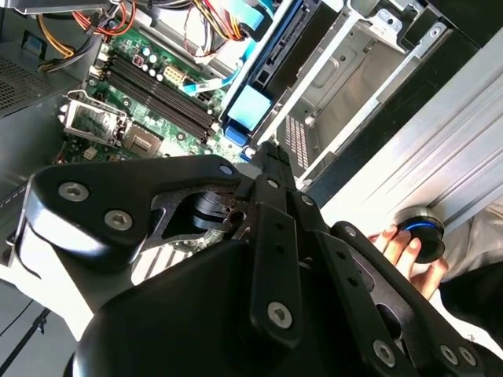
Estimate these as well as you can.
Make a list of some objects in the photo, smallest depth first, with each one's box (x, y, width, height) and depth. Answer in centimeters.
1. blue drive bracket: [224, 126, 24, 21], 22.4 cm
2. green motherboard: [58, 30, 186, 133], 33.7 cm
3. aluminum profile: [321, 29, 182, 205], 38.8 cm

